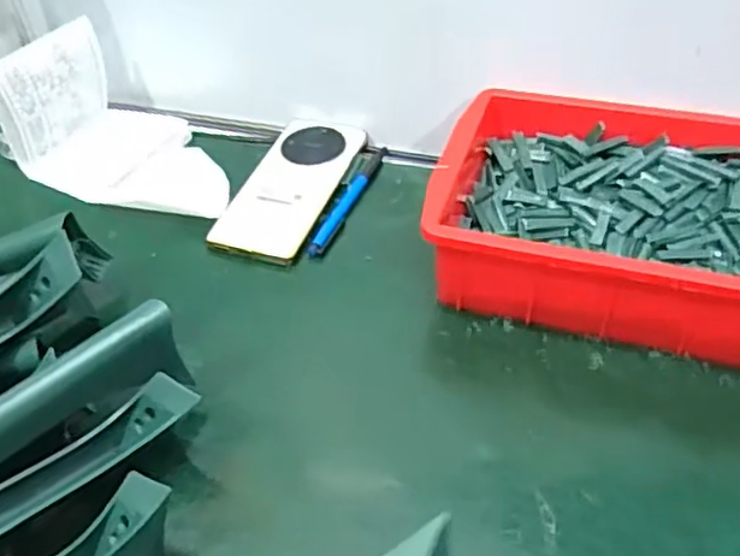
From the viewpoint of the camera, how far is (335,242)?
55.1cm

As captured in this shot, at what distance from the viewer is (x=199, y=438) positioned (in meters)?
0.44

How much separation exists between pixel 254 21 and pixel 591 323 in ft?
1.53

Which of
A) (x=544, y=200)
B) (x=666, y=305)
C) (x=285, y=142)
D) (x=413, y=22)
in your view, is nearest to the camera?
(x=666, y=305)

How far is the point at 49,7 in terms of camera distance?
2.142 ft

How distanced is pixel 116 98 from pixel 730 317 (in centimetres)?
55.4

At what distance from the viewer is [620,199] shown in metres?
0.52

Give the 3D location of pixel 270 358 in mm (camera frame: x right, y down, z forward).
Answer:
(-67, 54, 482)

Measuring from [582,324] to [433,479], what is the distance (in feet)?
0.47

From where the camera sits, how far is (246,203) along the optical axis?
57.3 centimetres

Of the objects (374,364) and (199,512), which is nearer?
(199,512)

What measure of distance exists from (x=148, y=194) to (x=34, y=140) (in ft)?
0.43

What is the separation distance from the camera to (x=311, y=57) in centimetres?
76.1

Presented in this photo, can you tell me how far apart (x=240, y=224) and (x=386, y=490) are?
249mm

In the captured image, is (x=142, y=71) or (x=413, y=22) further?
(x=413, y=22)

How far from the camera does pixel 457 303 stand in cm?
49.0

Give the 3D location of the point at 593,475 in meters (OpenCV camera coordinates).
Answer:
(0.124, 0.109, 0.401)

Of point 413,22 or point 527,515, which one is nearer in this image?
point 527,515

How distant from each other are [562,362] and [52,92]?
476 millimetres

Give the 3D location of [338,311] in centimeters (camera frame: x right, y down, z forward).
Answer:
(-2.2, 2.3, 50.7)

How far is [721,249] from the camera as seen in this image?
19.29 inches

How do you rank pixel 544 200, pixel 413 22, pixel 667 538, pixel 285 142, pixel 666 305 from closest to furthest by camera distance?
pixel 667 538 < pixel 666 305 < pixel 544 200 < pixel 285 142 < pixel 413 22

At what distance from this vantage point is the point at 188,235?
1.846 ft
